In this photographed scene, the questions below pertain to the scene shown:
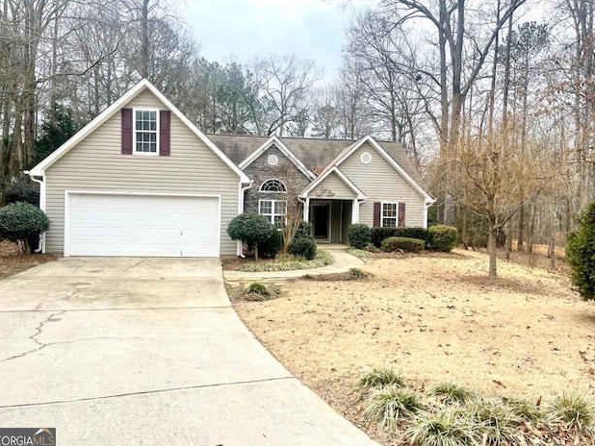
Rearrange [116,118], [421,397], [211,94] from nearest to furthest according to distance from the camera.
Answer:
[421,397], [116,118], [211,94]

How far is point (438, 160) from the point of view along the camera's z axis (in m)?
13.2

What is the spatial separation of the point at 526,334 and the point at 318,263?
7.55m

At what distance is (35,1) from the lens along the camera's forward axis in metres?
17.8

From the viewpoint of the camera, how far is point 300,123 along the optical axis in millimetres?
35220

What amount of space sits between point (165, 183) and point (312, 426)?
1184 cm

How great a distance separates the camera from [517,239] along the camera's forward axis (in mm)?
25568

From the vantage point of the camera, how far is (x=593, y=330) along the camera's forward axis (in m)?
6.74

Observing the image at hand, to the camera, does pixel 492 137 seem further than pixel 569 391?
Yes

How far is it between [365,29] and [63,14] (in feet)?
58.3

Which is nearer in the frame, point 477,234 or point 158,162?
point 158,162

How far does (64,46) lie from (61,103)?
8.06m

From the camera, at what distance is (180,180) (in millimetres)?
13694

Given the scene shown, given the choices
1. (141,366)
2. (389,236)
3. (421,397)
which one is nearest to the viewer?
(421,397)

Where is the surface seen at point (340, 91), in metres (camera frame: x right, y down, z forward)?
(3.62, -11.14, 33.54)

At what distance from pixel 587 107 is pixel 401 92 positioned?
52.3 feet

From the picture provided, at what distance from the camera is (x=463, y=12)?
23.9m

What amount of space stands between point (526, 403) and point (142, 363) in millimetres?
3861

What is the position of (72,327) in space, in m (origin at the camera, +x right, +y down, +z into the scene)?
(-3.35, 1.55, 5.89)

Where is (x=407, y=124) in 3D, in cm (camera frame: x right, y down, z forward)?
(852, -763, 3067)

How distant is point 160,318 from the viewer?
6.51 metres

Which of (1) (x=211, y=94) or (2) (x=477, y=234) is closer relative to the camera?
(2) (x=477, y=234)

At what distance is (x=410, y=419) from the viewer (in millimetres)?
3293
